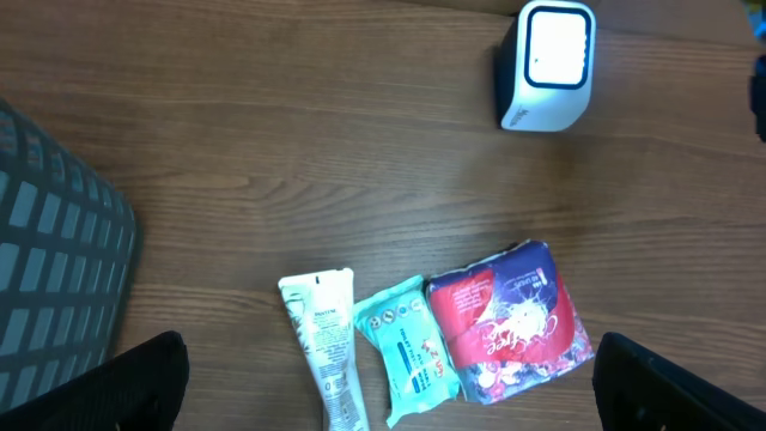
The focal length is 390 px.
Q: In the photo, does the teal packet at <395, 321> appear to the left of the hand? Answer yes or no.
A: No.
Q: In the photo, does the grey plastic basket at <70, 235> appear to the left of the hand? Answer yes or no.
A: Yes.
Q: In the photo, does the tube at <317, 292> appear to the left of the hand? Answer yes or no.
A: Yes.
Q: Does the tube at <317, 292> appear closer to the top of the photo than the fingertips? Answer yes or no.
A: Yes.
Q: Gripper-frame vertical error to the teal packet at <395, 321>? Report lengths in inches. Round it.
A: Down 8 in.
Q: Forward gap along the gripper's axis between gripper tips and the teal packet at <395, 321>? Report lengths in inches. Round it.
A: 9 in.
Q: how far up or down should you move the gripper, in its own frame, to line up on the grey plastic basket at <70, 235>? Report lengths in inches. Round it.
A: Down 2 in.
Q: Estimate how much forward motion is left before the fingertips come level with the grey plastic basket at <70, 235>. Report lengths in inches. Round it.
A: 6 in.
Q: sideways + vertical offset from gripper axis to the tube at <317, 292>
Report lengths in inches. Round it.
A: Left 3 in, down 7 in.
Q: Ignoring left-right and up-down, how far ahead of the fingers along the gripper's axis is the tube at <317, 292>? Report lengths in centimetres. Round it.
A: 24 cm.
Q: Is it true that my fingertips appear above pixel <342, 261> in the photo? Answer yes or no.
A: No.
